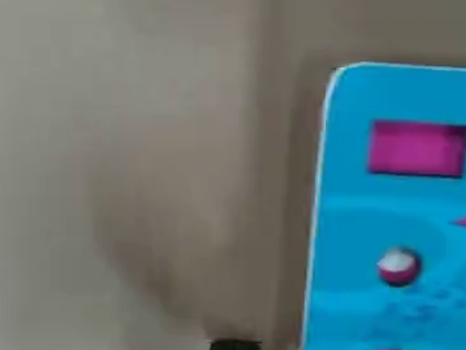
how wide the pink block seen at x=404, y=147 is? In centimetres, please. Tell me briefly.
Roughly 1.3cm.
What's the real length of the pink block seen at x=404, y=147, longest dimension? In centimetres, please. Answer in a sentence.
It's about 2.4cm long.
What distance separates the pink block seen at x=404, y=147 from the camera? In centimetres, please. Tell me briefly.
About 13.3cm from the camera.
